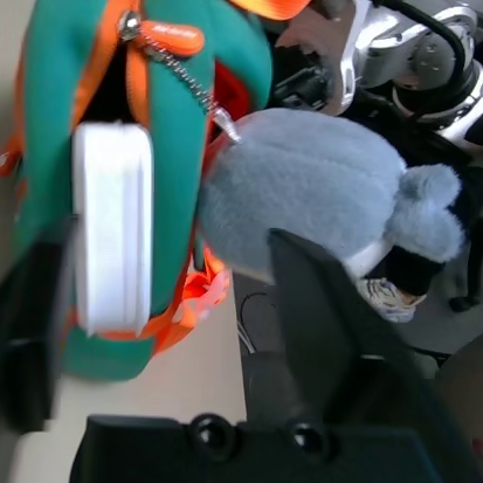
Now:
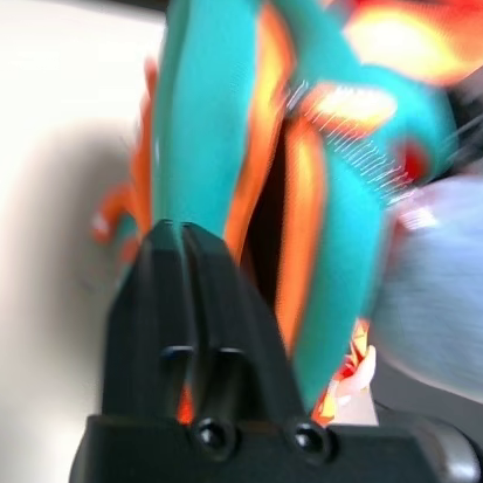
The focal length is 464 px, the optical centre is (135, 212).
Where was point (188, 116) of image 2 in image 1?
[44, 8]
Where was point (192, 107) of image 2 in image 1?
[48, 0]
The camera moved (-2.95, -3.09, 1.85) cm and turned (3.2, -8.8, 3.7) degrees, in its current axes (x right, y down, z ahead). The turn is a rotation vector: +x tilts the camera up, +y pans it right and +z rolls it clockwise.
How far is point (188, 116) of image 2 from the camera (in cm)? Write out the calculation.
Match in image 1: (44, 8)
Lens distortion: small
Corrected for the turn = (44, 8) rotated by (-3.2, 8.8, -3.7) degrees = (106, 46)
Shift in x = 106 - 188 = -82 px
Pixels from centre = 106 - 135 = -29 px
Depth = (focal length * move right - pixels from centre * move ahead) / shift = (464 * (-2.95) - (-29) * 1.85) / (-82) = (-1368.8 - (-53.65)) / (-82) = -1315.15 / (-82) = 16.0 cm
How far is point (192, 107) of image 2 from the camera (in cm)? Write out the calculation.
Match in image 1: (48, 0)
Lens distortion: small
Corrected for the turn = (48, 0) rotated by (-3.2, 8.8, -3.7) degrees = (109, 38)
Shift in x = 109 - 192 = -83 px
Pixels from centre = 109 - 135 = -26 px
Depth = (focal length * move right - pixels from centre * move ahead) / shift = (464 * (-2.95) - (-26) * 1.85) / (-83) = (-1368.8 - (-48.1)) / (-83) = -1320.7 / (-83) = 15.9 cm
